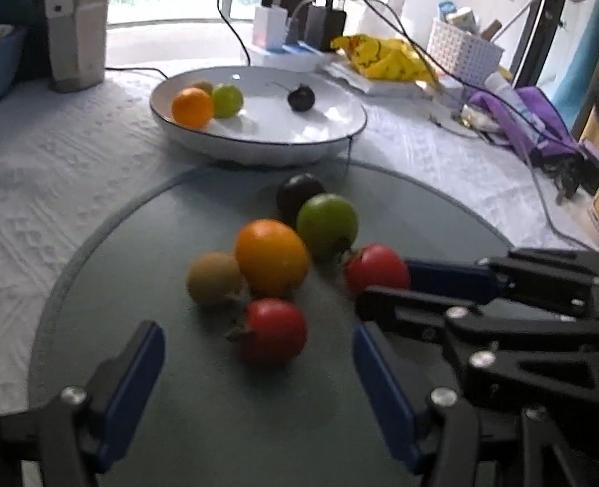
* **distance camera to pixel (402,109):** 39.1 centimeters
* **distance camera to pixel (350,220):** 17.5 centimeters
* **distance camera to pixel (470,180):** 30.0 centimeters
* **distance camera to pixel (415,6):** 174.1 centimeters
* **distance camera to pixel (371,113):** 35.7 centimeters
* **distance camera to pixel (29,414):** 6.0 centimeters
* **pixel (60,318) range from camera:** 12.6 centimeters
